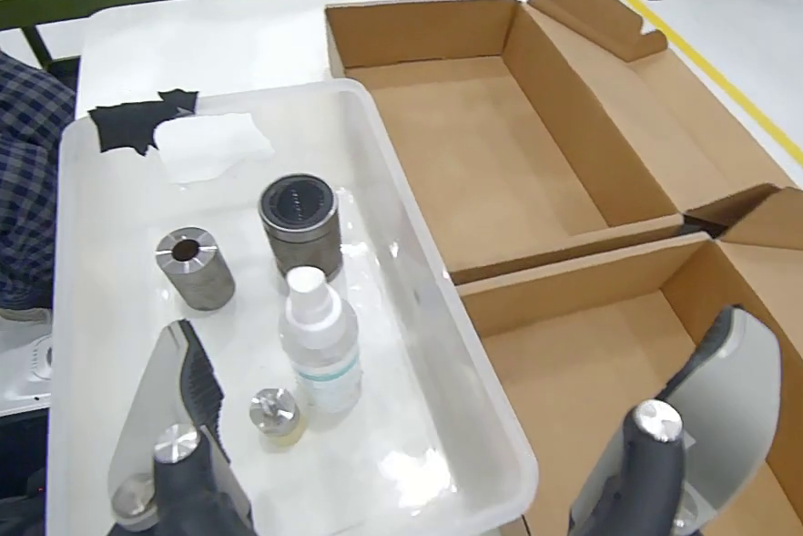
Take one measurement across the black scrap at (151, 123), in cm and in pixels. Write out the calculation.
True size ≈ 6.2 cm
Edges: (98, 136), (194, 114)
Apparent size = √((194 - 98)² + (136 - 114)²) = 98 px
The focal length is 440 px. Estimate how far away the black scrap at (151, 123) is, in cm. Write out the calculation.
Distance from the camera = focal length × true size / apparent size = 440 × 6.2 / 98 = 27.8 cm
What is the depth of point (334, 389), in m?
0.25
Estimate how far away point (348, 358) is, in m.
0.23
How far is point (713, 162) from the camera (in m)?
0.49
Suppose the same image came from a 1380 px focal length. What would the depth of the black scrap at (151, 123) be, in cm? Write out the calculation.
Distance from the camera = focal length × true size / apparent size = 1380 × 6.2 / 98 = 87.3 cm
